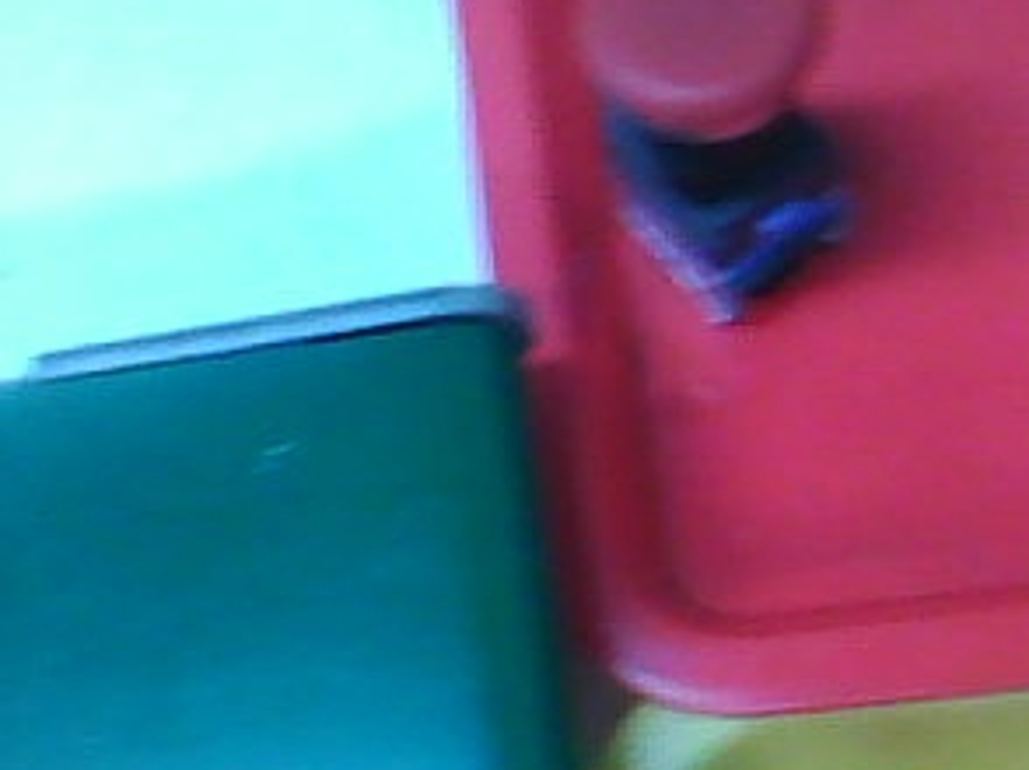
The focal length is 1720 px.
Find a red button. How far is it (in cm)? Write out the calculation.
Position in the image: (701, 8)
Endpoints: (582, 22), (817, 22)
Size in the image = 817 − 582 = 235 px
Real size ≈ 3.6 cm
Distance = focal length × real size ÷ size in the image = 1720 × 3.6 ÷ 235 = 26.3 cm
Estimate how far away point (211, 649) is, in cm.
26.3
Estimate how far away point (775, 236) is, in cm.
30.7
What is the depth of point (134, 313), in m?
0.362
